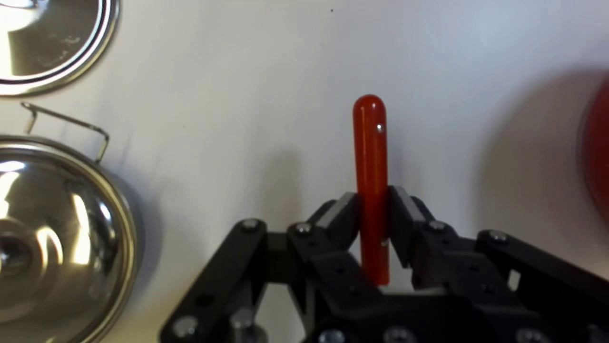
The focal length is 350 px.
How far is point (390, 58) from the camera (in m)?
0.213
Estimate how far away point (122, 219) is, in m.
0.159
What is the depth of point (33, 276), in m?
0.148
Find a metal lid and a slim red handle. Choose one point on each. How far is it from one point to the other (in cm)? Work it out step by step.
Metal lid: at (55, 31), depth ≈ 18.7 cm
Slim red handle: at (368, 107), depth ≈ 15.7 cm
Offset across the image ≈ 16.8 cm
Depth offset = 18.7 − 15.7 = 3.0 cm
Distance = √(offset across the image² + depth offset²) = √(16.8² + 3.0²) = 17.1 cm
